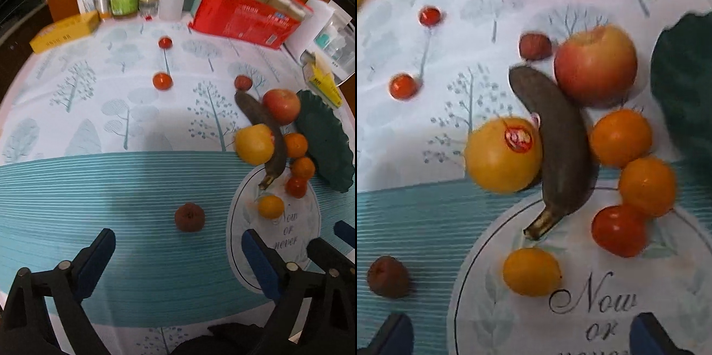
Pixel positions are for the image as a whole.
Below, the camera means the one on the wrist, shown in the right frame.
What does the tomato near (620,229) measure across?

approx. 3.8 cm

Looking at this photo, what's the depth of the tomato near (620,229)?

approx. 19.5 cm

